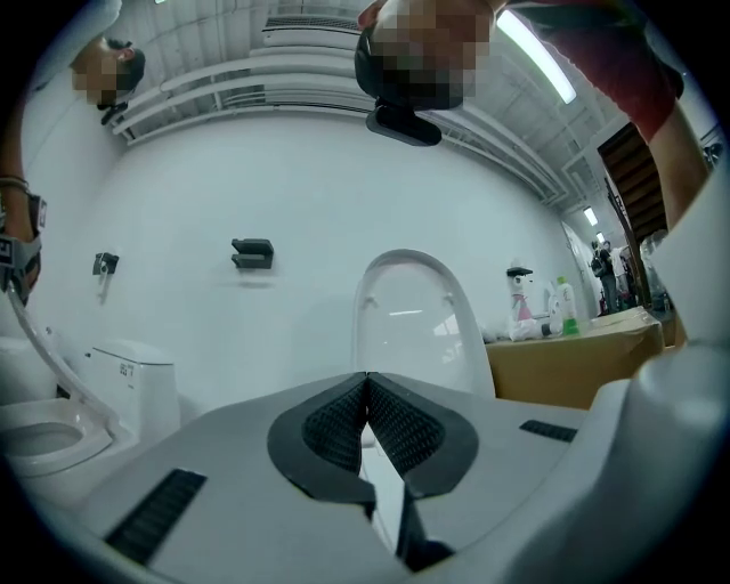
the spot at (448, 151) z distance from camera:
1500 millimeters
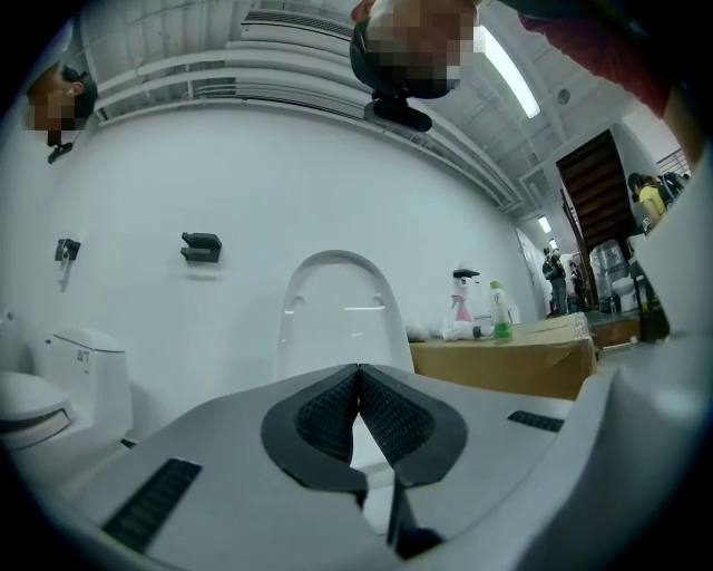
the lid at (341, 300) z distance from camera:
558 millimeters
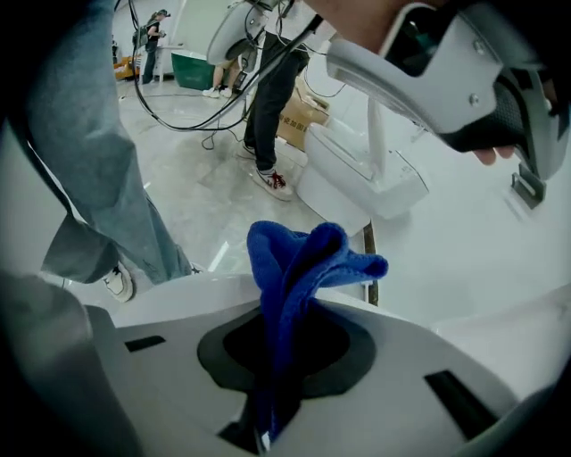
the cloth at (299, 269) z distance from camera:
93 millimeters
